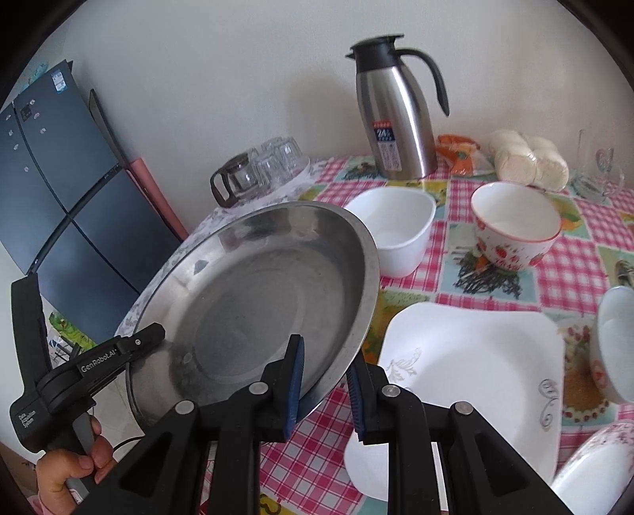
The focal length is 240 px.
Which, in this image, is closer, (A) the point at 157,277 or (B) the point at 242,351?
(B) the point at 242,351

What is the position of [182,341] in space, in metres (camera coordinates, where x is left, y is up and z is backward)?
(0.130, -0.058, -0.196)

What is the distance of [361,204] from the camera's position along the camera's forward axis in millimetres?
299

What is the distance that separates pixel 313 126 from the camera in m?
0.57

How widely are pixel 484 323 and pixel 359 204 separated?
8.01 inches

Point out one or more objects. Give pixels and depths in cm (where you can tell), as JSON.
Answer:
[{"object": "glass coffee pot", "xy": [234, 178]}, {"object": "steel thermos jug", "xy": [396, 119], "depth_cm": 32.6}, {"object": "square white plate", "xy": [476, 376], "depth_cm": 16.2}, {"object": "white square bowl", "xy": [392, 234], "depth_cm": 31.7}, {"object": "dark fridge", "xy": [60, 198]}, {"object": "strawberry-patterned bowl", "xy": [515, 234]}]

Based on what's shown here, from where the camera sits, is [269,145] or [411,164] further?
[269,145]

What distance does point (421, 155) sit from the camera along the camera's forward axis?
0.37 m

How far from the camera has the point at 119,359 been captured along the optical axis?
140 millimetres

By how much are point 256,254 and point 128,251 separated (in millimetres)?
1293

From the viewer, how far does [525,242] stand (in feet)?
0.54

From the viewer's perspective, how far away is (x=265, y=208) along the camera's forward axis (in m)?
0.23

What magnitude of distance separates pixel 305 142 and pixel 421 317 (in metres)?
0.61

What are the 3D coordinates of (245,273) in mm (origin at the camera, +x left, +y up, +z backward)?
(72, 6, -223)

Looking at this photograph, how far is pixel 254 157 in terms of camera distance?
1.807ft

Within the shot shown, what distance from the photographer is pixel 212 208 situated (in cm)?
110.4

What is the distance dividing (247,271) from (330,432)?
0.546 ft

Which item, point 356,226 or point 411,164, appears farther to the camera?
point 411,164
